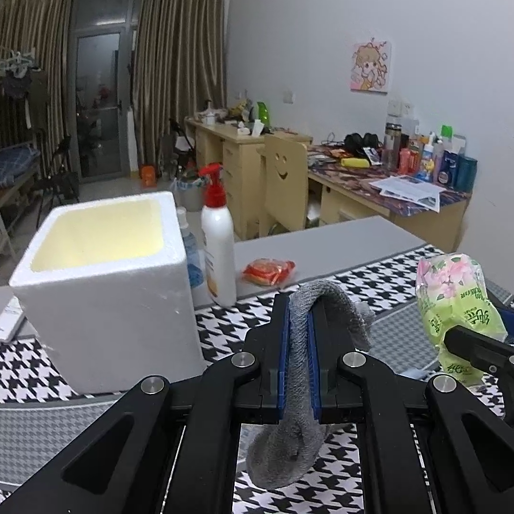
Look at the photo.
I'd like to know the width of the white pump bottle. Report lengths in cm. Around 3.9 cm, I'd say.
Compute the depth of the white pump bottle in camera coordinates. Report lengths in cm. Around 36.6 cm.
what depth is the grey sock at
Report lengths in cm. Around 9.6 cm.
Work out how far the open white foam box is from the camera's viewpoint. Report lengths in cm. Roughly 20.2 cm from the viewpoint.
